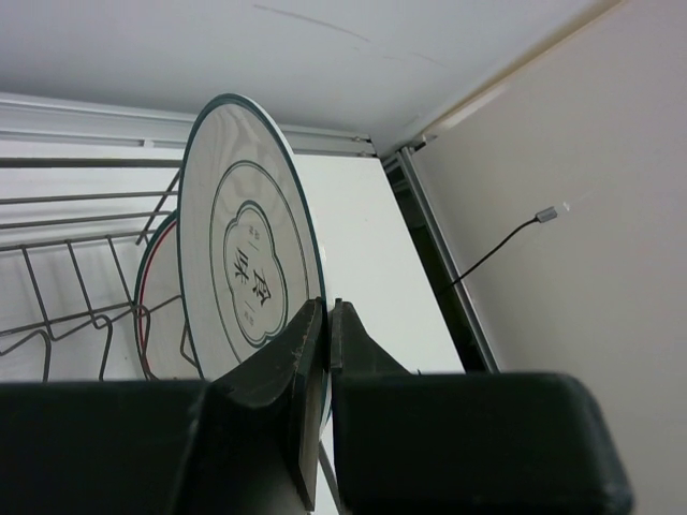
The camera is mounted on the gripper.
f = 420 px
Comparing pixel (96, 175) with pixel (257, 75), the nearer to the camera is pixel (96, 175).
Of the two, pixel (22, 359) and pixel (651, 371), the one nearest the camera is pixel (22, 359).
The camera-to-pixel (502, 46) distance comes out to 69.2 cm.
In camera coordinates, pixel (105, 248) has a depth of 37.0 cm.
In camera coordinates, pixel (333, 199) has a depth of 60.7 cm.
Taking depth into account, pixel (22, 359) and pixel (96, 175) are 17.2 cm apart.
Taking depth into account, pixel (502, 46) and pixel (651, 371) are 59.4 cm apart.
